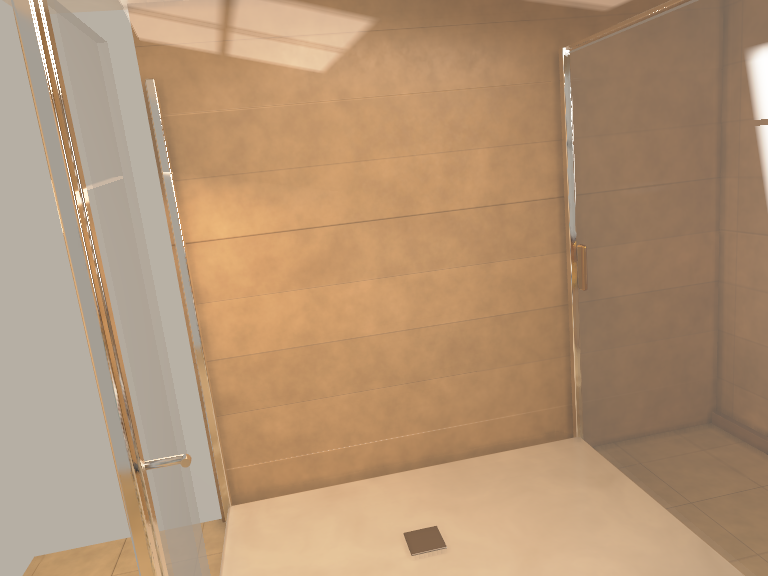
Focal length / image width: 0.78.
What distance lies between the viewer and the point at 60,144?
1.270m

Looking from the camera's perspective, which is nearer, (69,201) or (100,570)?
(69,201)

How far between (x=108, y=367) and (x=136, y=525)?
427 mm

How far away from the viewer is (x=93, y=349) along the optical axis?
1365mm

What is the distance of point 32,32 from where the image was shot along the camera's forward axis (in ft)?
4.002

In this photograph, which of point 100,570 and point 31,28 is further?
point 100,570

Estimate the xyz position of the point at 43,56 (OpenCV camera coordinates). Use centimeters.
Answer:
(-73.4, -49.9, 123.4)

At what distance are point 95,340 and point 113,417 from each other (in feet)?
0.651

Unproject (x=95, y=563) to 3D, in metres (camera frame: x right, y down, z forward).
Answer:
(-1.429, 1.365, 2.837)

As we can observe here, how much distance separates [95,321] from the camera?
53.31 inches

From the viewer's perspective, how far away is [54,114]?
1.257 m

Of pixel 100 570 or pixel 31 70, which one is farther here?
pixel 100 570

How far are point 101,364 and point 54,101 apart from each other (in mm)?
606

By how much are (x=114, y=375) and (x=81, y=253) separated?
0.304 meters

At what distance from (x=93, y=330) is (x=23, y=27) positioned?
67.3 centimetres

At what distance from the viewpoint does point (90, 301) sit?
134.4cm

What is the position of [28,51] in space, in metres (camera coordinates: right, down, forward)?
(-0.760, -0.506, 1.225)

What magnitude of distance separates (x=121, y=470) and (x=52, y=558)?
2025mm

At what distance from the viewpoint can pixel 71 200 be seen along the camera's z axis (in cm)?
129.5

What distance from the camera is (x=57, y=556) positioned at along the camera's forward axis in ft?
9.598

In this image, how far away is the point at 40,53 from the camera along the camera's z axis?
4.036 ft
